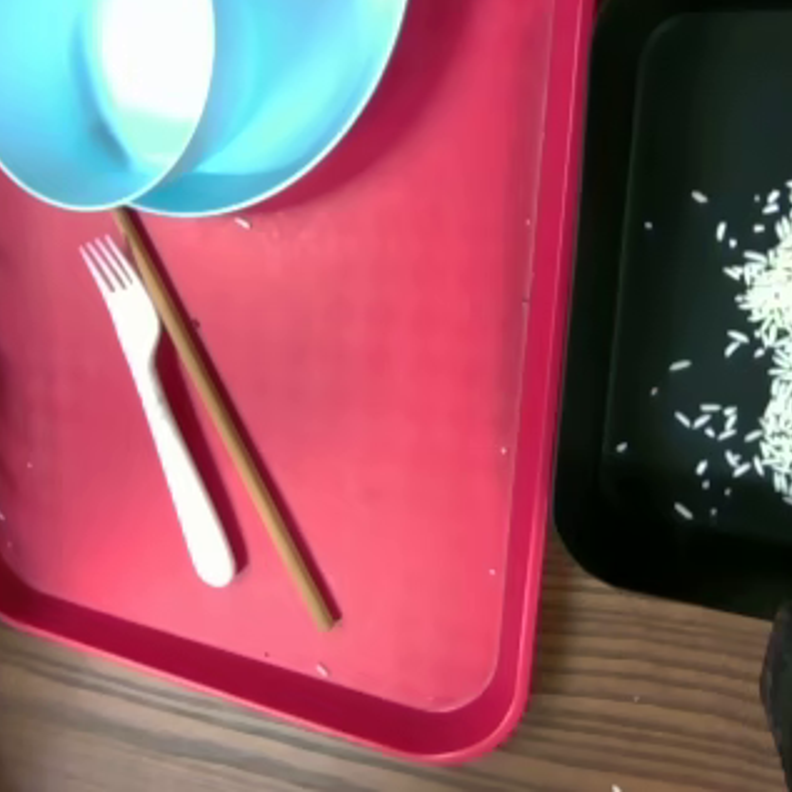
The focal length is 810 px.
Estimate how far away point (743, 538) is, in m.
0.270
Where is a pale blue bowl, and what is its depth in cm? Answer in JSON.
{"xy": [78, 3], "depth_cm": 33.1}
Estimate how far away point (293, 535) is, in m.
0.345
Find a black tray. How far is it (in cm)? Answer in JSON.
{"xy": [740, 16], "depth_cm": 24.3}
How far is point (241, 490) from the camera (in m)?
0.351
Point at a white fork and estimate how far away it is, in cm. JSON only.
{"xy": [136, 318], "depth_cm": 34.9}
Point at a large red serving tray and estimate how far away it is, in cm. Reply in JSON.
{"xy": [373, 306], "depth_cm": 31.1}
